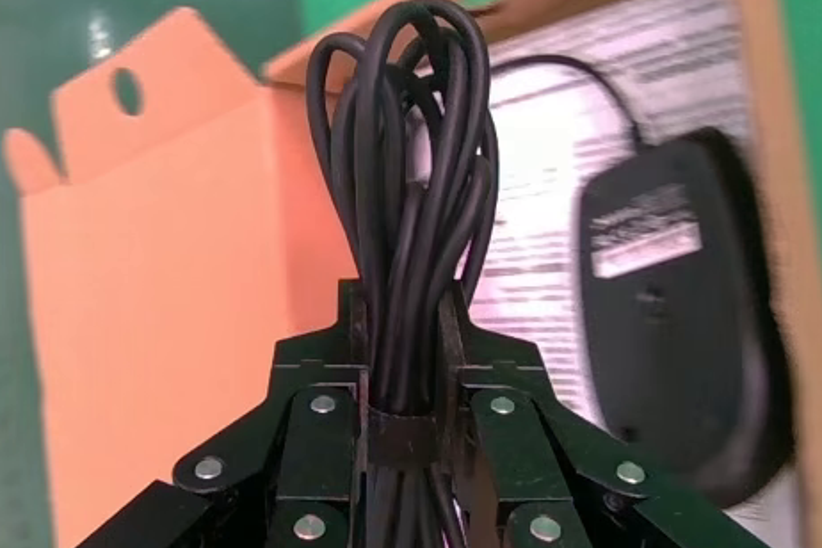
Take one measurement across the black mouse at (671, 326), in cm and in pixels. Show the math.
Real size: about 5.2 cm
Edges: (585, 342), (770, 308)
Size in pixels = sqrt((770 - 585)^2 + (342 - 308)^2) = 188 px
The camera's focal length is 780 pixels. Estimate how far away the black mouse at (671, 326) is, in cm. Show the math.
Depth = focal length * real size / size in pixels = 780 * 5.2 / 188 = 21.6 cm
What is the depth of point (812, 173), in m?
0.203
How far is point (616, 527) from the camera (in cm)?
10.5
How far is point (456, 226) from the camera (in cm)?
14.9
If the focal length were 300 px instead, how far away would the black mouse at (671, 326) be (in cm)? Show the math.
Depth = focal length * real size / size in pixels = 300 * 5.2 / 188 = 8.3 cm
